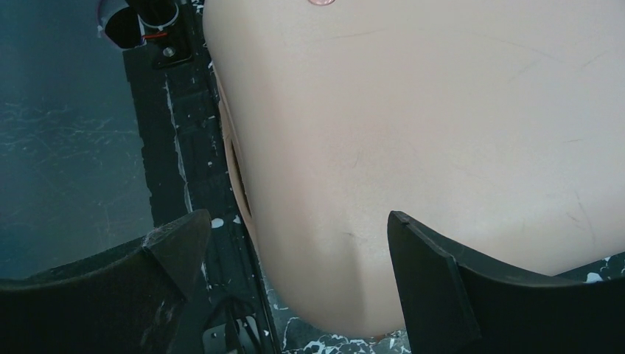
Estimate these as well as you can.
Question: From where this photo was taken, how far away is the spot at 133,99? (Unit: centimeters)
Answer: 50.6 cm

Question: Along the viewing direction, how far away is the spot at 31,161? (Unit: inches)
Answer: 18.8 in

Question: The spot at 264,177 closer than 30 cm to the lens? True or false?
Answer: true

